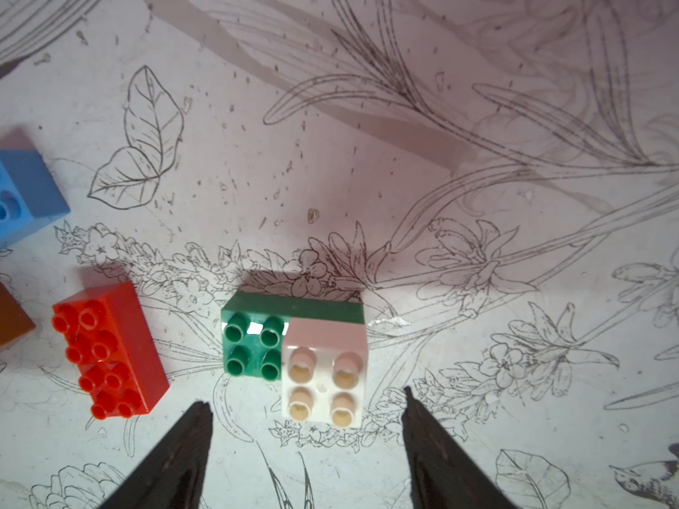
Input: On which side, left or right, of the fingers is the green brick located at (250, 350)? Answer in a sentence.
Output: Relative to the end effector, the green brick located at (250, 350) falls on the left.
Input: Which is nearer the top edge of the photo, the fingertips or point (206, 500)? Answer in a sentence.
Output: The fingertips are closer to the top edge than point (206, 500).
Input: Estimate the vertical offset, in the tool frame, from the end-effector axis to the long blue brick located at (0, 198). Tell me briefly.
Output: It's 0.050 m up in the gripper's frame.
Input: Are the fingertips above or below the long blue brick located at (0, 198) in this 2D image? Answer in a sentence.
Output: The fingertips appear below the long blue brick located at (0, 198) in the 2D image.
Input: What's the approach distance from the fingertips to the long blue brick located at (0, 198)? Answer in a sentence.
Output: Projected onto the approach axis, the distance from the fingertips to the long blue brick located at (0, 198) comes to 0.061 m.
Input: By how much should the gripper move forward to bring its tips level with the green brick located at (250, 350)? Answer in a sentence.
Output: Ignoring sideways offset, the green brick located at (250, 350) is ahead of the fingertips along the gripper's axis by 0.036 m.
